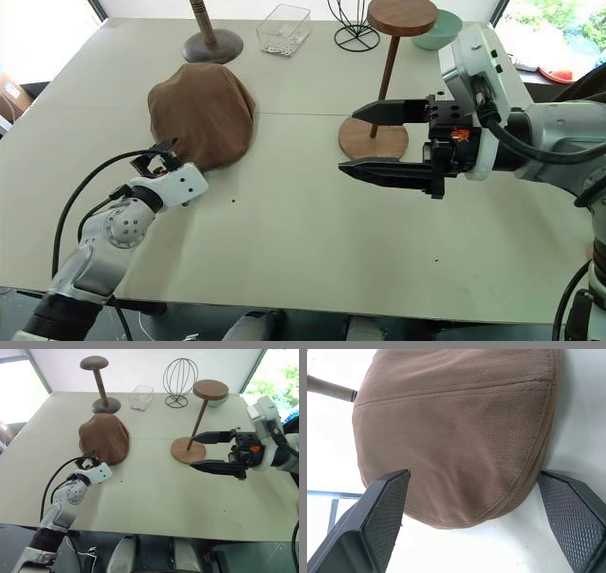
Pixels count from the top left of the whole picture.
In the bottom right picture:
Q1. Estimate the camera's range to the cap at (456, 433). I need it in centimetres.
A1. 10.8 cm

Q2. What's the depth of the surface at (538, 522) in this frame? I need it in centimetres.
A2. 9.9 cm

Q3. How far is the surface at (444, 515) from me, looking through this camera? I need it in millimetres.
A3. 118 mm

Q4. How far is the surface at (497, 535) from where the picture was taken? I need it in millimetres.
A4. 118 mm

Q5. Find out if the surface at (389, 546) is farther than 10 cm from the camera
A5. nope

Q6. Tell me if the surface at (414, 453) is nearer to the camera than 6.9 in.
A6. yep

